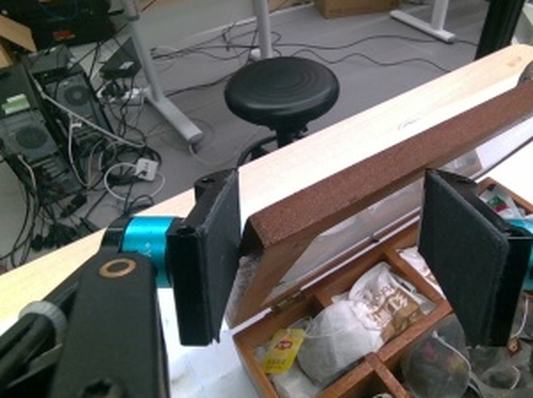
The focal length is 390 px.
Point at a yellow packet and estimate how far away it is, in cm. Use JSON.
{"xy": [287, 338], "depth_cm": 25.3}
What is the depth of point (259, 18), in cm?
174.7
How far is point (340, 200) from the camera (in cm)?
10.7
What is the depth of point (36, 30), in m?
2.211
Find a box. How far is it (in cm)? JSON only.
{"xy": [356, 2], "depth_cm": 248.1}
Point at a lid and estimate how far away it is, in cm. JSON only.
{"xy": [285, 225], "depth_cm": 9.9}
